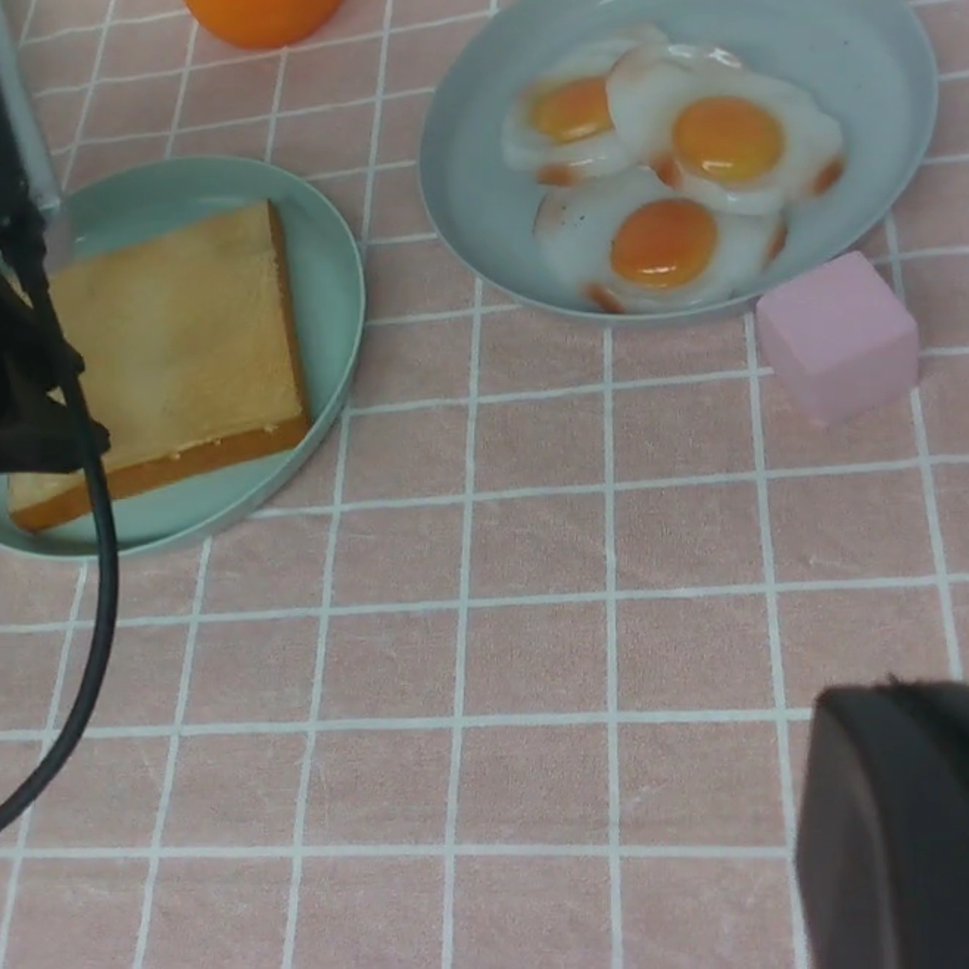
I'd like the distance from the camera to the pink block.
Options: 0.409 m | 0.187 m | 0.086 m | 0.894 m
0.409 m
What's the grasp width for the pink block?
Options: 0.066 m | 0.017 m | 0.042 m | 0.027 m
0.042 m
Depth of the toast at pixel (x=173, y=308) from the viewer?
Options: 0.744 m | 0.508 m
0.508 m
